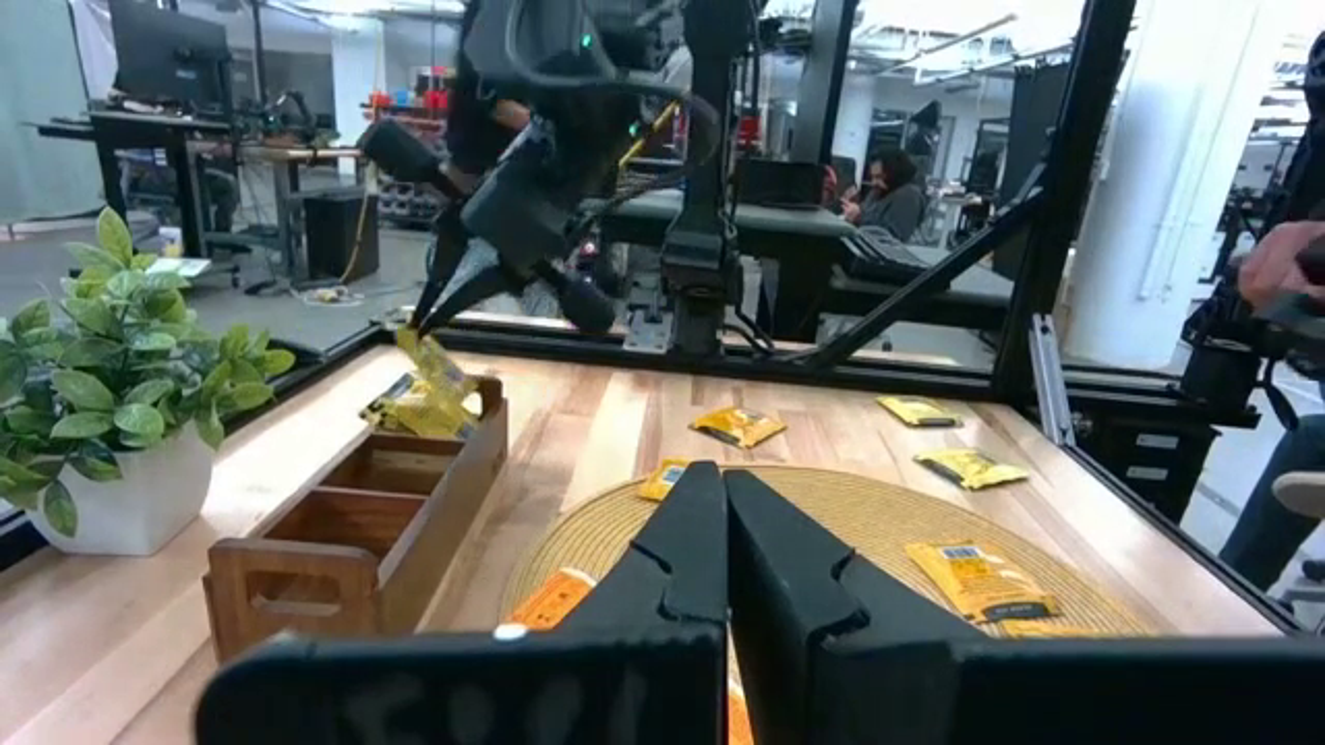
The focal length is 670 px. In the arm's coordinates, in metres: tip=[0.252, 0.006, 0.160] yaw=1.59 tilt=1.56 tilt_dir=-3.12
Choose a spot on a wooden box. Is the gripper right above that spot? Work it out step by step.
Wooden box: at (334, 572)
Going straight down, the gripper lands: below the image
Gap right in the image ≈ -0.144 m
Gap up in the image ≈ 0.144 m
Image right, in the arm's axes = (cos(yaw), sin(yaw)) = (cos(1.59), sin(1.59)) = (-0.019, 1.000)
Image up, in the arm's axes = (-sin(yaw), cos(yaw)) = (-1.000, -0.019)
Move = gap right × image right + gap up × image up = -0.144 × (-0.019, 1.000) + 0.144 × (-1.000, -0.019) = (-0.141, -0.147) m
Goal = tip + move = (0.252, 0.006) + (-0.141, -0.147) = (0.111, -0.141) m
Length of the move = √((-0.141)² + (-0.147)²) = 0.204 m
Lined up (within 0.02 m)? 0.204 ≥ 0.02, so no
